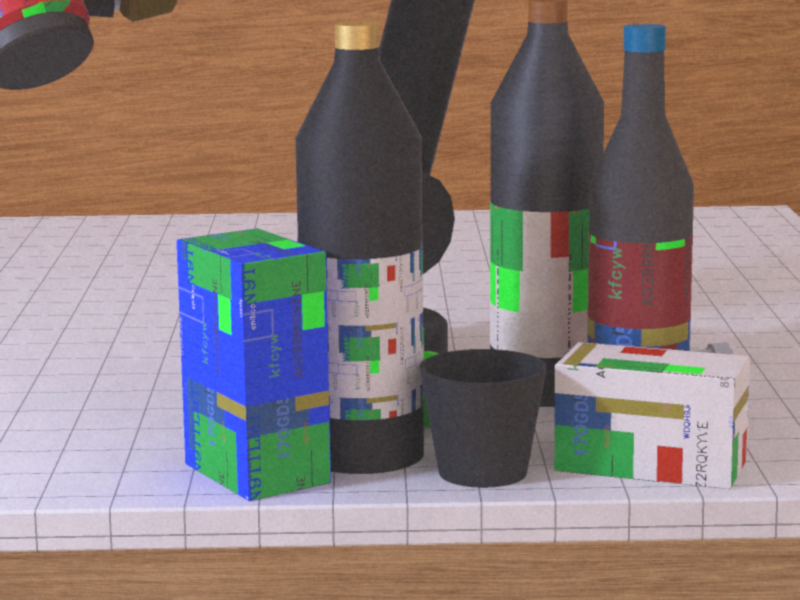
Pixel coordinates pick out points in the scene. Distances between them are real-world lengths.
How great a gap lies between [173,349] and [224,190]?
2.498 metres

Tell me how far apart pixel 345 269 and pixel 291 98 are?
2897 mm

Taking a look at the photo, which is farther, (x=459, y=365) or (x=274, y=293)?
(x=459, y=365)

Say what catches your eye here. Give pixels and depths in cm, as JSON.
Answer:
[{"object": "bottle", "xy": [641, 214], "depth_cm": 138.8}]

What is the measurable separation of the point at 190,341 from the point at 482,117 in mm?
3113

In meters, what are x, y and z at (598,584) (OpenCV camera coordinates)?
(0.362, 0.519, 3.547)

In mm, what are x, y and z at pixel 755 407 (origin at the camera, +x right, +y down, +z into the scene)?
(276, 84, 1510)

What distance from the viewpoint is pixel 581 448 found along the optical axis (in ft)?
4.456

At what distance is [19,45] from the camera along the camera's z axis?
133.7 cm

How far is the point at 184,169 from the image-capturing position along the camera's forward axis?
13.504 ft

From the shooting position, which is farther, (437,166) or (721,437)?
(437,166)

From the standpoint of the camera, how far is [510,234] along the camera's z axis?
1.495m

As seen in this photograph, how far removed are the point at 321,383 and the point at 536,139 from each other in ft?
0.901

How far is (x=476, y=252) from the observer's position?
6.726ft

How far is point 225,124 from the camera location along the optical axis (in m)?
4.137

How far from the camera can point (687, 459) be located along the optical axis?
133.3 cm

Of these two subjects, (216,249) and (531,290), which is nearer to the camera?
(216,249)

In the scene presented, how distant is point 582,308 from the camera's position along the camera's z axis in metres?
1.506
